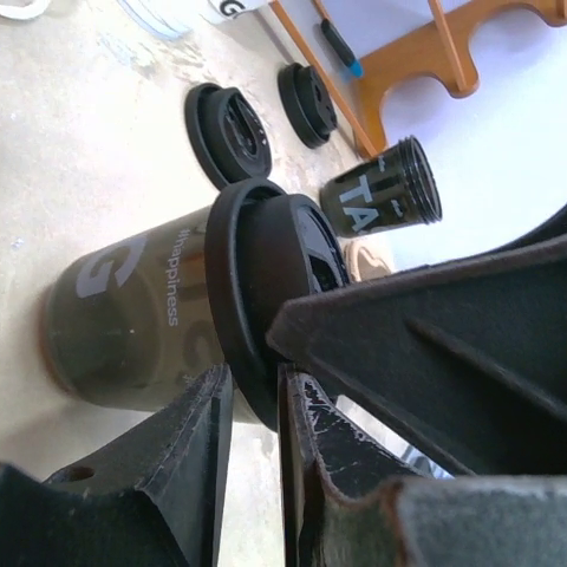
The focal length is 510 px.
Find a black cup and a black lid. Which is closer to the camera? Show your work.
Black cup: at (380, 197), depth ≈ 48.5 cm
Black lid: at (273, 253), depth ≈ 15.2 cm
Comparison: 15.2 < 48.5
Closer to the camera: black lid
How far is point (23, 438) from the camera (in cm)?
18.5
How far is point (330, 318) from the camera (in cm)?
12.5
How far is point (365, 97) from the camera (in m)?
0.73
